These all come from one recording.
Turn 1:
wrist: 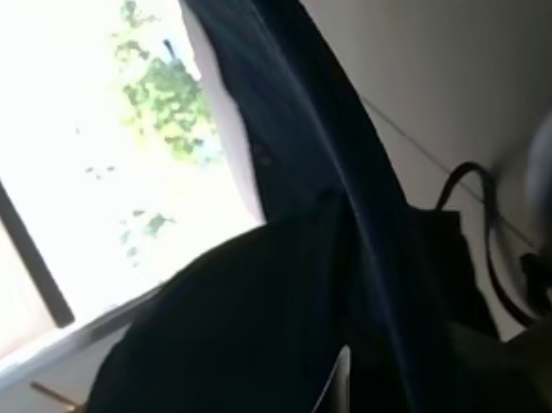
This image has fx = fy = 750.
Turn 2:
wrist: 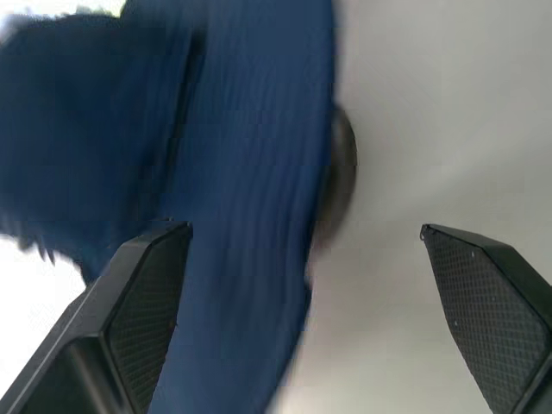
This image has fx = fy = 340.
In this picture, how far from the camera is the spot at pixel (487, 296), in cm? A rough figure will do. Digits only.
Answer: 7
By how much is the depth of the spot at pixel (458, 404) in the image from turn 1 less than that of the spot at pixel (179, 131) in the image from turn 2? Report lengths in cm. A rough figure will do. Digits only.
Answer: 9
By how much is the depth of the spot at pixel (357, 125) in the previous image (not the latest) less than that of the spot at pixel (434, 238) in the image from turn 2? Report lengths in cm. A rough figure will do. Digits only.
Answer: 2
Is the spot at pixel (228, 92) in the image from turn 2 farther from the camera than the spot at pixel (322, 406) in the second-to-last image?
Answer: Yep
